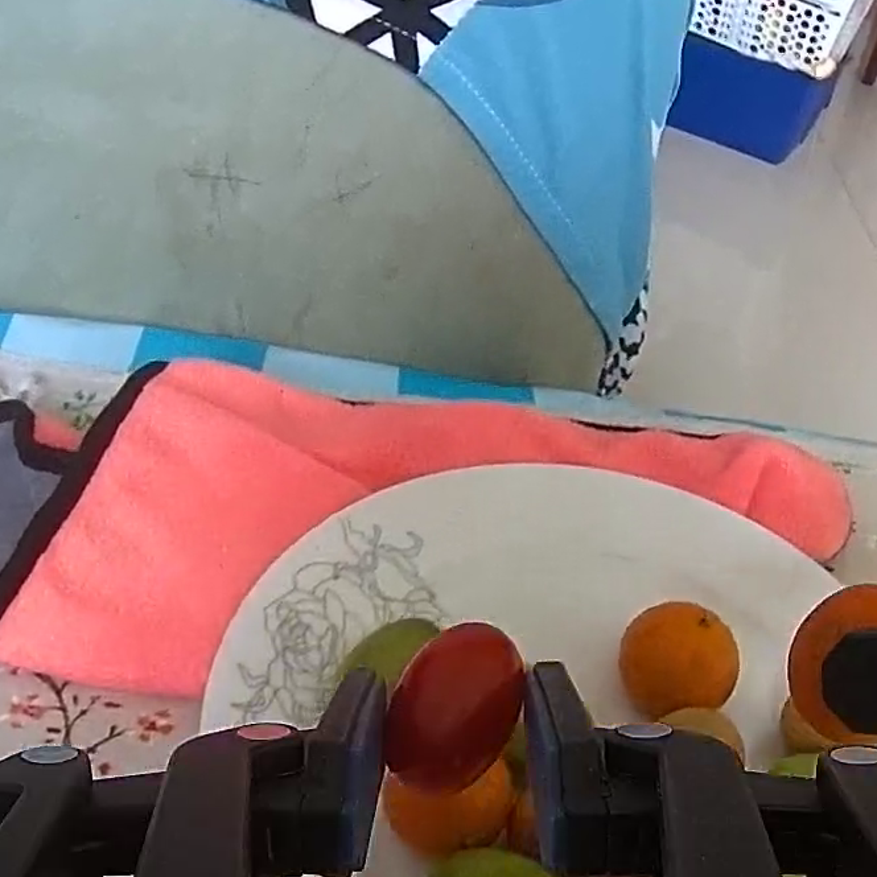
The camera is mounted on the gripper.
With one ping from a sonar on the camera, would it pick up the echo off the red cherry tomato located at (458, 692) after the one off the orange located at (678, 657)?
No.
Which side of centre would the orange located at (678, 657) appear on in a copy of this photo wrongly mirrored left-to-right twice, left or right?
Right.
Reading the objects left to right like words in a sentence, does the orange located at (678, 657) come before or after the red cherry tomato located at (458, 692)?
After.
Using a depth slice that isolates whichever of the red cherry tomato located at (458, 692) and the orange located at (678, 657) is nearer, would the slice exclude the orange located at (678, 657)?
Yes.
